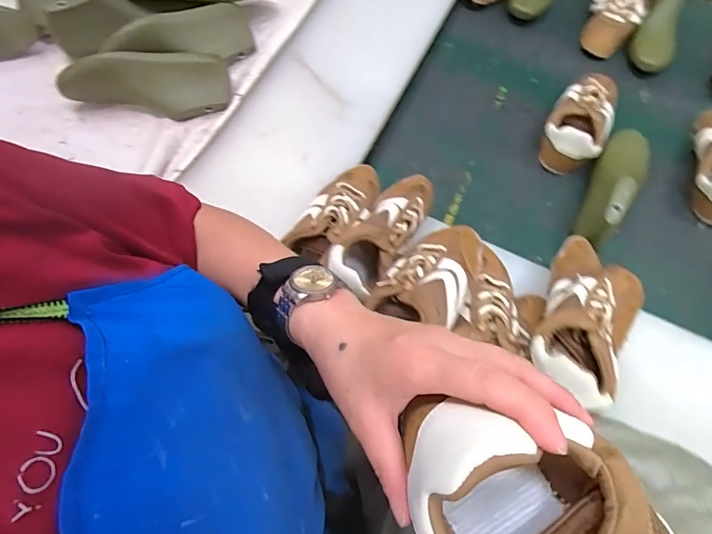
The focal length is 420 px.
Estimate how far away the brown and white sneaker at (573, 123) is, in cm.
77.2
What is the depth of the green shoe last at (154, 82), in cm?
65.4
